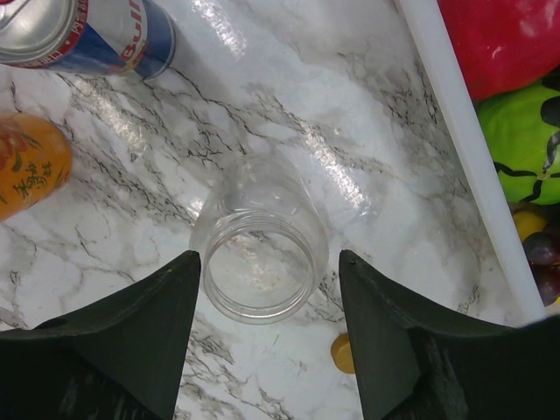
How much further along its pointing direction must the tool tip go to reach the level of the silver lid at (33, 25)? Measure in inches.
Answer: 1.6 inches
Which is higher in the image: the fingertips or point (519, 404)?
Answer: the fingertips
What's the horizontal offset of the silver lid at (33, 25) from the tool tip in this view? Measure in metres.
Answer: 0.076 metres to the left
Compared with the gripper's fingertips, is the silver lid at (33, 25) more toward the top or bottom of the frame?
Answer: top
